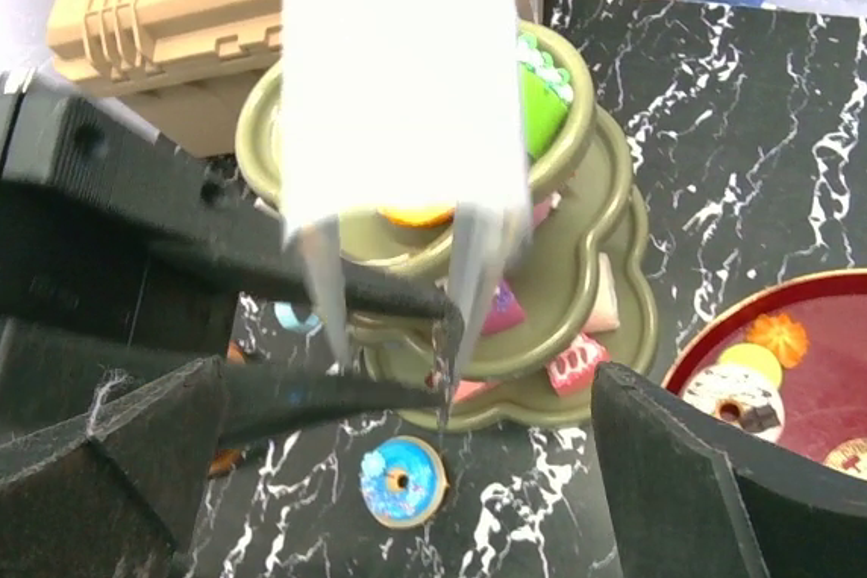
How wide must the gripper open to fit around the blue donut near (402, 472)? 6.8 centimeters, roughly.
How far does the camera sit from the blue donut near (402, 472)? Its depth is about 52.6 centimeters.
